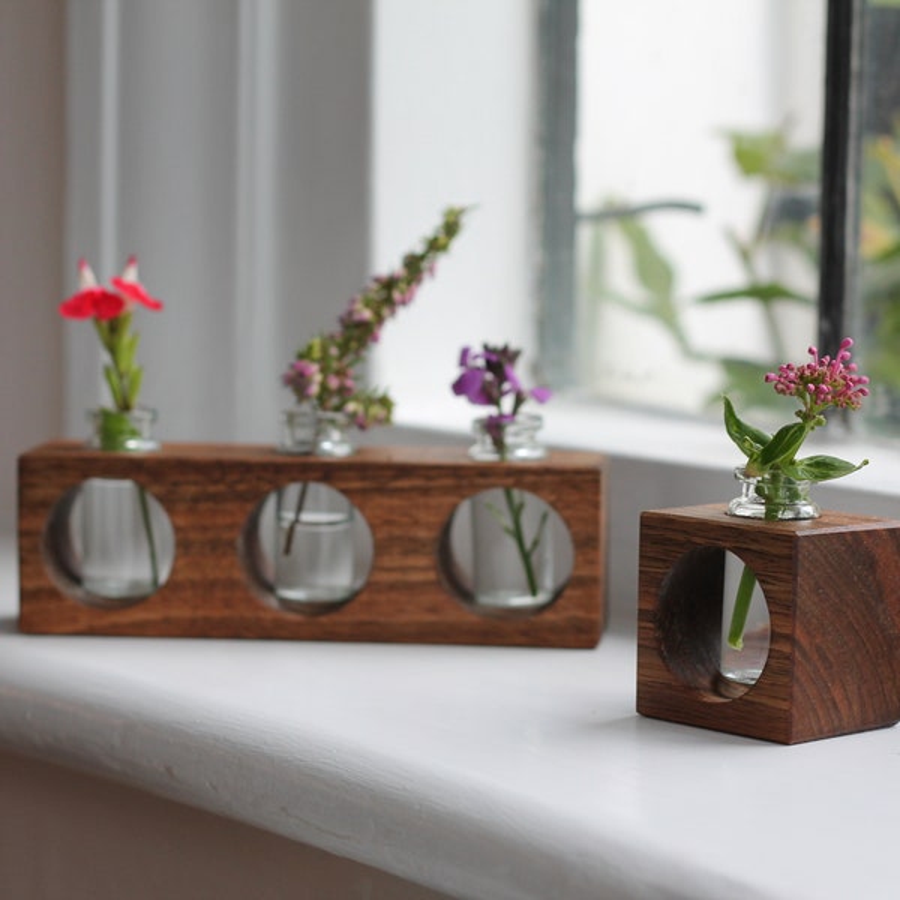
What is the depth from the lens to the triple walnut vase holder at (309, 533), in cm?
106.3
